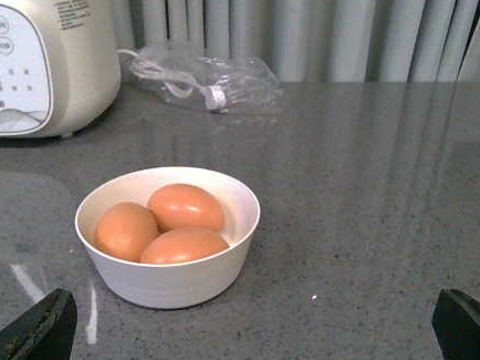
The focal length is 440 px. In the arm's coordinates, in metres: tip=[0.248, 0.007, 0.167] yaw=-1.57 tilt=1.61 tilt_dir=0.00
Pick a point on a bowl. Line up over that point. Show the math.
Bowl: at (184, 285)
Where the gripper would land: below the picture
Offset right in the picture ≈ -0.026 m
Offset up in the picture ≈ 0.120 m
Picture right, in the arm's axes = (cos(yaw), sin(yaw)) = (cos(-1.57), sin(-1.57)) = (0.001, -1.000)
Picture up, in the arm's axes = (-sin(yaw), cos(yaw)) = (1.000, 0.001)
Move = offset right × picture right + offset up × picture up = -0.026 × (0.001, -1.000) + 0.120 × (1.000, 0.001) = (0.120, 0.026) m
Goal = tip + move = (0.248, 0.007) + (0.120, 0.026) = (0.368, 0.033) m
Length of the move = √(0.120² + 0.026²) = 0.123 m
Lined up to begin with (within 0.02 m)? 0.123 ≥ 0.02, so no
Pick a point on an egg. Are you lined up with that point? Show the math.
Egg: at (189, 244)
Where the gripper would land: below the picture
Offset right in the picture ≈ -0.022 m
Offset up in the picture ≈ 0.137 m
Picture right, in the arm's axes = (cos(yaw), sin(yaw)) = (cos(-1.57), sin(-1.57)) = (0.001, -1.000)
Picture up, in the arm's axes = (-sin(yaw), cos(yaw)) = (1.000, 0.001)
Move = offset right × picture right + offset up × picture up = -0.022 × (0.001, -1.000) + 0.137 × (1.000, 0.001) = (0.137, 0.022) m
Goal = tip + move = (0.248, 0.007) + (0.137, 0.022) = (0.385, 0.029) m
Length of the move = √(0.137² + 0.022²) = 0.139 m
Lined up (within 0.02 m)? 0.139 ≥ 0.02, so no
